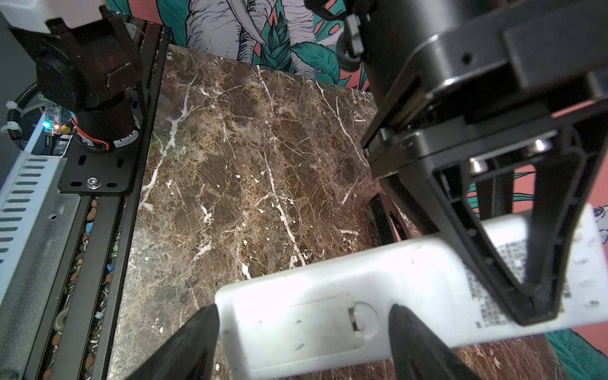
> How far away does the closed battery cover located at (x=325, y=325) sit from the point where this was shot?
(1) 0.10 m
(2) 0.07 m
(1)
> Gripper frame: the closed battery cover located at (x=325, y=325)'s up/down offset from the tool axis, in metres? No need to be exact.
0.01 m down
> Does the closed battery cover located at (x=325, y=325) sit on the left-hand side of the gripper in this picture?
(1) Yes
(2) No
(2)
